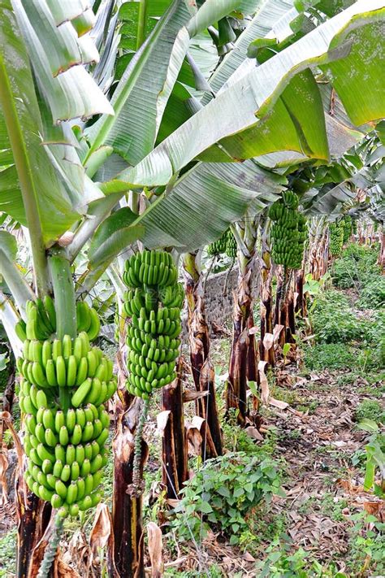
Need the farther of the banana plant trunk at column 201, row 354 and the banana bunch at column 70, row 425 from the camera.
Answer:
the banana plant trunk
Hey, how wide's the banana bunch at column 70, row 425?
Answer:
approximately 32 cm
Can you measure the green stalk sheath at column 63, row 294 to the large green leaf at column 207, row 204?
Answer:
approximately 105 cm
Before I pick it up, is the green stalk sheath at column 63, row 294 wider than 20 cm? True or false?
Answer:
false
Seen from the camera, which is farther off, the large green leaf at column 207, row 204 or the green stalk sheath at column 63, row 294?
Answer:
the large green leaf
